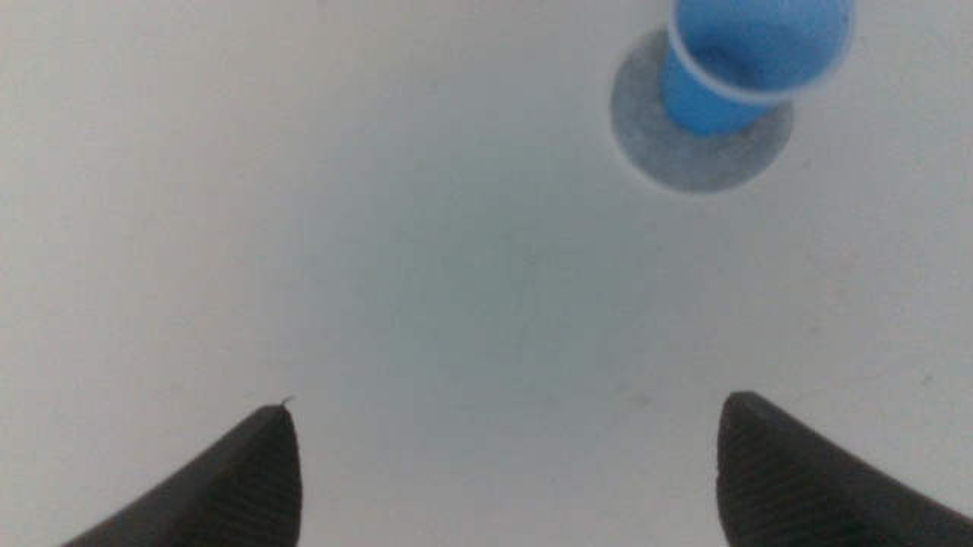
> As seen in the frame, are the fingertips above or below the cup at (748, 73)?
below
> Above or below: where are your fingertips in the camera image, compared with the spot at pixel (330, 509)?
above
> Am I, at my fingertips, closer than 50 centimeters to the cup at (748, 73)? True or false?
true
